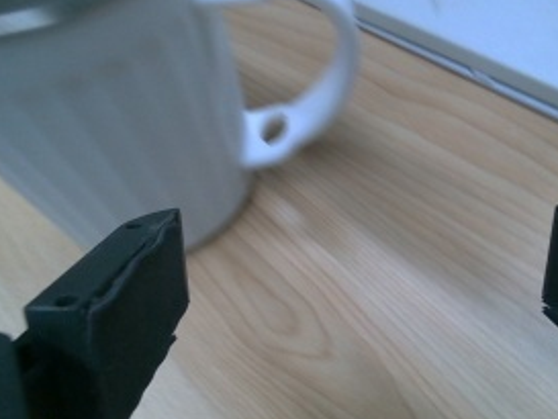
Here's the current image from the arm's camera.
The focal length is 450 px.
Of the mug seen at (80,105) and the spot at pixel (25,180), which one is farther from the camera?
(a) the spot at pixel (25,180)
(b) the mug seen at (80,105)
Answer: a
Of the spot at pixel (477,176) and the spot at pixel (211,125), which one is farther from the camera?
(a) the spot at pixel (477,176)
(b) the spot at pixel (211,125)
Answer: a
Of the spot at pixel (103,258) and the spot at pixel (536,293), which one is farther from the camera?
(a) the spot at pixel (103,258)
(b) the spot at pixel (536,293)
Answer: b
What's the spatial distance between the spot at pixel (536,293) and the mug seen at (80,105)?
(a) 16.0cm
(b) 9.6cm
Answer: a
